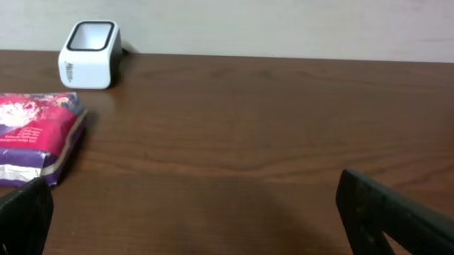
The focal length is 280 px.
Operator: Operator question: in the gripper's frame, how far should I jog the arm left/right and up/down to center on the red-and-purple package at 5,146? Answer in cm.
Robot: left: 18.6 centimeters and down: 9.2 centimeters
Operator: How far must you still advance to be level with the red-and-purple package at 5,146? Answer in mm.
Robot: 164 millimeters
